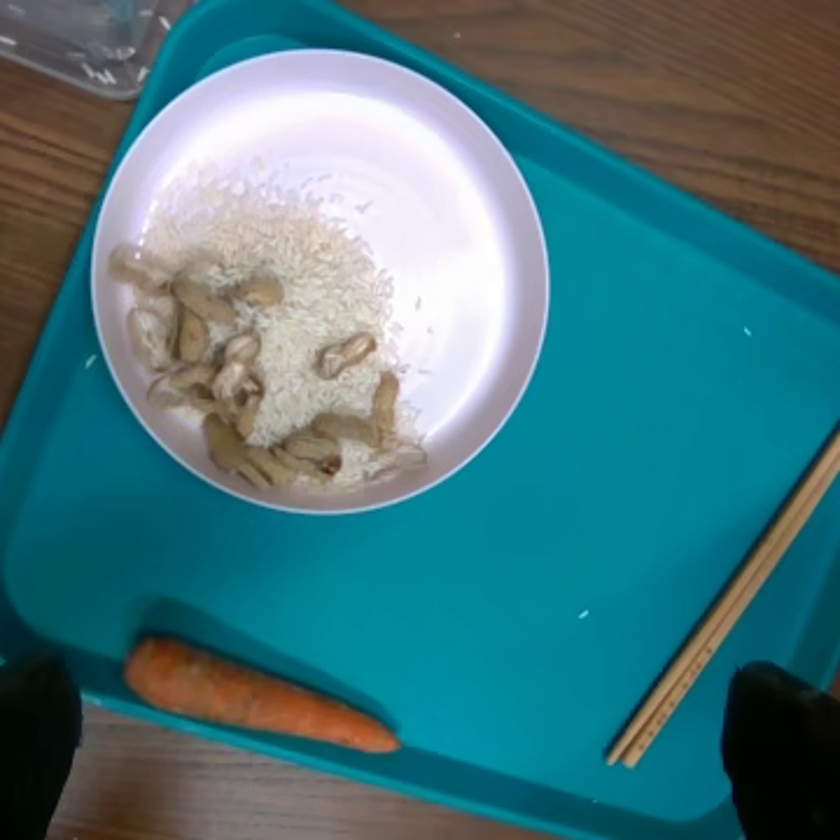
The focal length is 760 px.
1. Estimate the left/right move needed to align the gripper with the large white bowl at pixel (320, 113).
left by 3.4 cm
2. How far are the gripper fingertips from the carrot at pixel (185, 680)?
~23.8 cm
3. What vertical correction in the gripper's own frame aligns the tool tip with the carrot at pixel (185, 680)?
down by 15.6 cm
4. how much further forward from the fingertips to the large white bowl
~26.3 cm
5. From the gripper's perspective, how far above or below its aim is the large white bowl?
up by 5.0 cm
